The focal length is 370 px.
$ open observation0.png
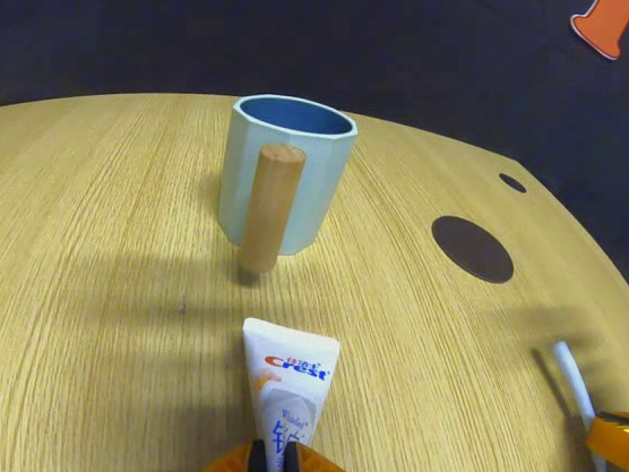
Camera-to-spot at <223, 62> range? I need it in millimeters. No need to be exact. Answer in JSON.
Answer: {"answer_mm": 460}
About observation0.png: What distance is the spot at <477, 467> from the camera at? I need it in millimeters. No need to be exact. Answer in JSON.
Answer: {"answer_mm": 164}
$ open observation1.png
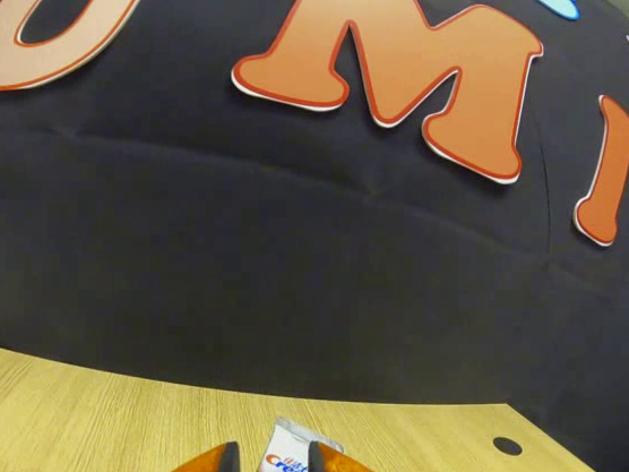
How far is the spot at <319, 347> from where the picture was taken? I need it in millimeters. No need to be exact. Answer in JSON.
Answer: {"answer_mm": 441}
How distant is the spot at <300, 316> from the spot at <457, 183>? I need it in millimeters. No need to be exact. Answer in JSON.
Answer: {"answer_mm": 268}
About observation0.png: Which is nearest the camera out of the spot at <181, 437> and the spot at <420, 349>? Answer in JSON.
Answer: {"answer": "spot at <181, 437>"}
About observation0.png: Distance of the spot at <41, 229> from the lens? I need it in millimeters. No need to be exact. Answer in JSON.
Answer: {"answer_mm": 231}
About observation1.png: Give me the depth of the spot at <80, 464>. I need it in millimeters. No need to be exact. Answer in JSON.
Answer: {"answer_mm": 218}
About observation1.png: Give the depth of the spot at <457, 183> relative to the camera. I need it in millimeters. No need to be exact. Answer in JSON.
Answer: {"answer_mm": 418}
